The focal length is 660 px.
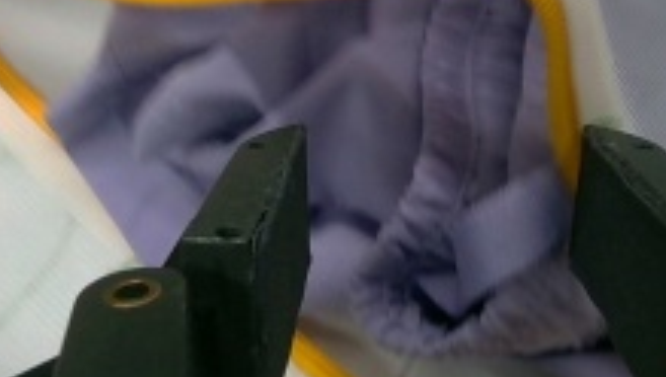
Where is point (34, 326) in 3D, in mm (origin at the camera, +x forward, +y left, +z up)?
(155, 66, -30)

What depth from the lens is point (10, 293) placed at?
0.159 m

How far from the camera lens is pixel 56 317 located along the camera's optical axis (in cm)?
15.5

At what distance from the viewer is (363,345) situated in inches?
5.44

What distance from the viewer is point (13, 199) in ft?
0.559

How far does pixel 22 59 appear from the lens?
7.54 inches

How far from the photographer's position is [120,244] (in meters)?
0.160

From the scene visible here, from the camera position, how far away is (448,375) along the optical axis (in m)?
0.132

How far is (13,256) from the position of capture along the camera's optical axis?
163 mm

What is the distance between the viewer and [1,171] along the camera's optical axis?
17.4 centimetres
